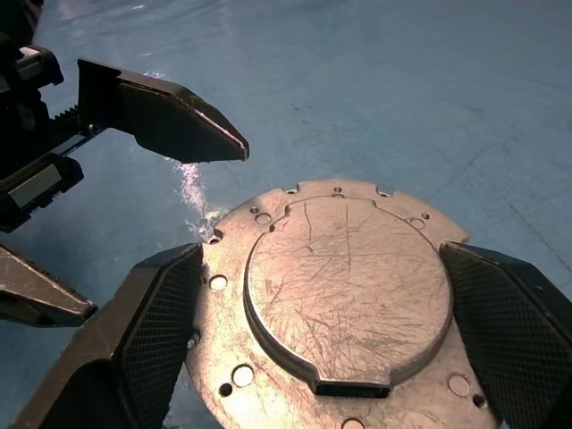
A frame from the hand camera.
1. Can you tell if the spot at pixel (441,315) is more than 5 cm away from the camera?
Yep
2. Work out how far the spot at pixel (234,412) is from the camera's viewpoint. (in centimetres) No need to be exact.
8 cm
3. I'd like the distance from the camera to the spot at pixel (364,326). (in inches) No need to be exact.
3 in
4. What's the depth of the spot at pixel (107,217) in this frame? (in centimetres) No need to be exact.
24 cm
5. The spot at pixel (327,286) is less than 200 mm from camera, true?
Yep
